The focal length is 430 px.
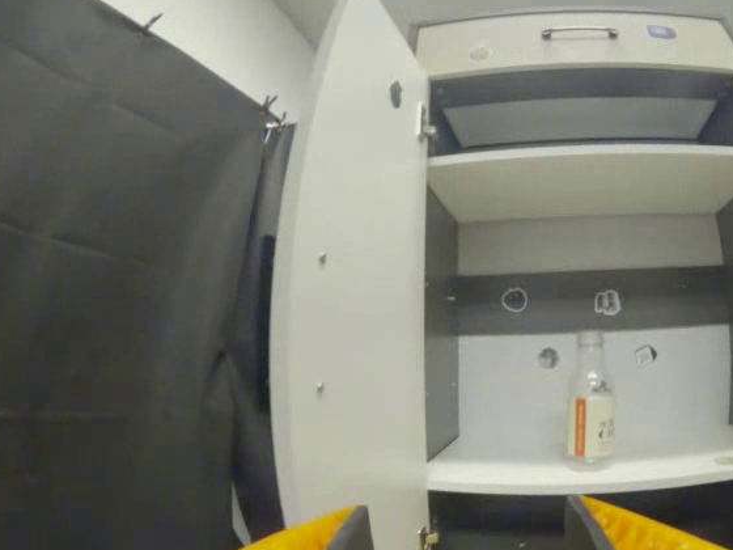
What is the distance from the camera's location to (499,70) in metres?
0.543

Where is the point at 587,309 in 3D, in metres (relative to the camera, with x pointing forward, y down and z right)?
(0.652, 0.068, 0.381)

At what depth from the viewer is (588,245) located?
2.207 feet

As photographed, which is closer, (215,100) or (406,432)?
(406,432)

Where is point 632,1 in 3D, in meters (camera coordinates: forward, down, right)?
(1.740, -2.083, 1.534)

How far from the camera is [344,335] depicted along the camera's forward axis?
13.30 inches

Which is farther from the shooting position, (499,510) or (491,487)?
(499,510)

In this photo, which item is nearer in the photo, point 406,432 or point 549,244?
point 406,432

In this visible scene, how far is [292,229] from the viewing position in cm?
28.5

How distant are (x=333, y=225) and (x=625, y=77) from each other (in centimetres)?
52.8

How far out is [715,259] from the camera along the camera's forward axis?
0.564m

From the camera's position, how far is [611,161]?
0.482 meters

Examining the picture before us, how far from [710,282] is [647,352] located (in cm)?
19.6

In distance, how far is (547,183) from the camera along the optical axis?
22.77 inches

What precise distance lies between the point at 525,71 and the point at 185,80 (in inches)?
40.77

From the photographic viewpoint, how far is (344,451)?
31.2 cm

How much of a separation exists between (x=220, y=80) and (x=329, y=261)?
1.255 m

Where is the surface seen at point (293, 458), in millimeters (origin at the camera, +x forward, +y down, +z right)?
(253, 136, -55)

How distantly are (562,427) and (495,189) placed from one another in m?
0.482

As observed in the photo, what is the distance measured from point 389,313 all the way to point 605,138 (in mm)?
592

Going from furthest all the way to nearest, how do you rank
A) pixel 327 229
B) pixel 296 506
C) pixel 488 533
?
pixel 488 533 → pixel 327 229 → pixel 296 506

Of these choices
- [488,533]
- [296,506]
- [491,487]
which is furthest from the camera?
[488,533]

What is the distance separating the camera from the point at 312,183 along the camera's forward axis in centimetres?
30.6
